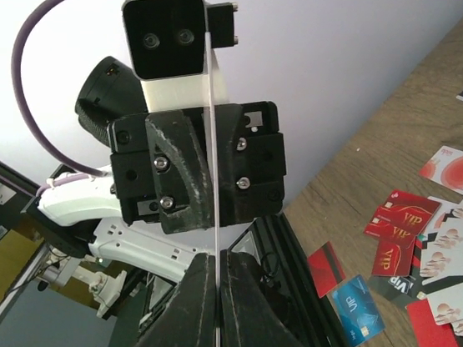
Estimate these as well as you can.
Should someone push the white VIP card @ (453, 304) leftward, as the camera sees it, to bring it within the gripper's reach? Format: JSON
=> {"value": "yes"}
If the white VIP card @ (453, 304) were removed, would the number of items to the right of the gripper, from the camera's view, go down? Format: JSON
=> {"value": "yes"}
